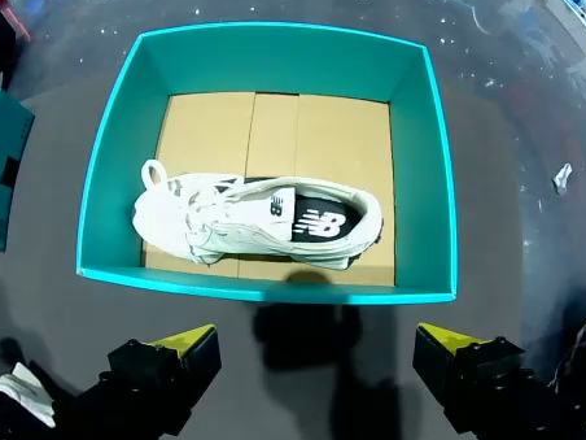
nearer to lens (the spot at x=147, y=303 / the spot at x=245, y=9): The spot at x=147, y=303.
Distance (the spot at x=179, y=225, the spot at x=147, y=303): 0.149 m.
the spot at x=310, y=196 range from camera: 0.291 m.
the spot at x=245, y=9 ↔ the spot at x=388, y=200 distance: 0.470 m.
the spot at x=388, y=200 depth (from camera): 0.369 m.
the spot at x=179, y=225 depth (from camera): 0.279 m.
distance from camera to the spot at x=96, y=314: 0.327 m.
